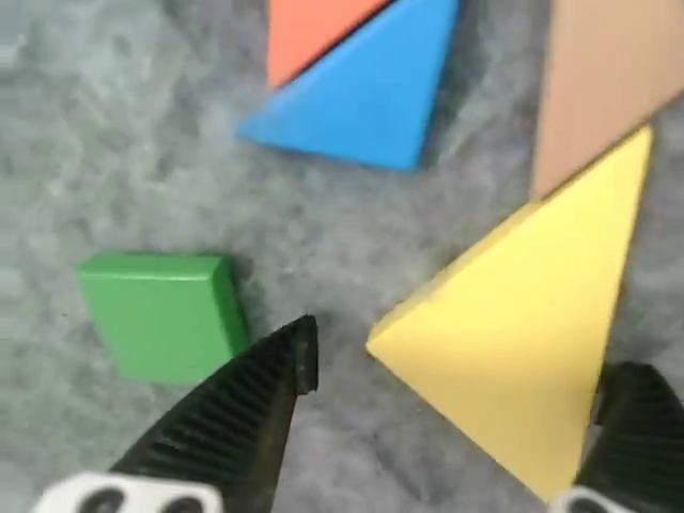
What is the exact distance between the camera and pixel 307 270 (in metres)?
0.112

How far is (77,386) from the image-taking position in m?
0.149

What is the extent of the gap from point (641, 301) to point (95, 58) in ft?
0.401

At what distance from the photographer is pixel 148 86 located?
0.099m

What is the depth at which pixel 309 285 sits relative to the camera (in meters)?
0.114

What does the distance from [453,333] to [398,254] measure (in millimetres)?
21

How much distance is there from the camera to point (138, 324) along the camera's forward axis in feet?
0.386

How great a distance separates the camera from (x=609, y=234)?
0.289 ft

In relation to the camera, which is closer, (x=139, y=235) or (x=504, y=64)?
(x=504, y=64)

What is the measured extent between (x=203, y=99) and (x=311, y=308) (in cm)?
5.2

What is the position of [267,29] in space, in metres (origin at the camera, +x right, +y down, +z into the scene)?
(-0.016, -0.042, 0.089)

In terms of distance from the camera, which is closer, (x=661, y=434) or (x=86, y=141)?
(x=661, y=434)

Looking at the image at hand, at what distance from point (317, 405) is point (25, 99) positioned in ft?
0.333

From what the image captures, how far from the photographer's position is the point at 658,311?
3.94 inches

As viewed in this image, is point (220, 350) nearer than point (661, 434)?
No

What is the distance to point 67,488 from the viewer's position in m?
0.070

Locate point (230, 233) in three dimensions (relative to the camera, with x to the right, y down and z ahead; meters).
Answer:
(-0.028, -0.005, 0.112)
